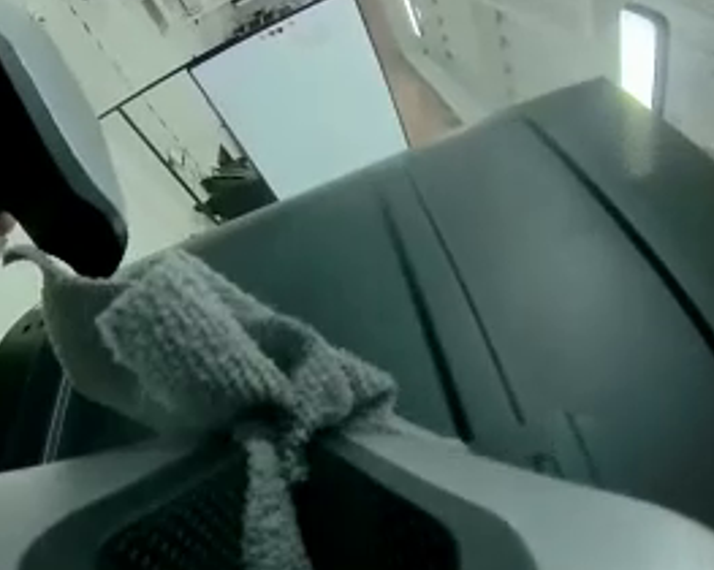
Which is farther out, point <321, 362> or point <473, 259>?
That would be point <473, 259>.
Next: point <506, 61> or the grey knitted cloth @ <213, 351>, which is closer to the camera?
Going with the grey knitted cloth @ <213, 351>.
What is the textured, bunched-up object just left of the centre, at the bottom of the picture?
A grey cloth
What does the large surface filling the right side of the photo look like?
It is a smooth, dark grey-green surface with dark lines running across it.
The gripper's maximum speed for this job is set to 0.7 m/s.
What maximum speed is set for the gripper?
0.7 m/s
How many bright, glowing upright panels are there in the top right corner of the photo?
One
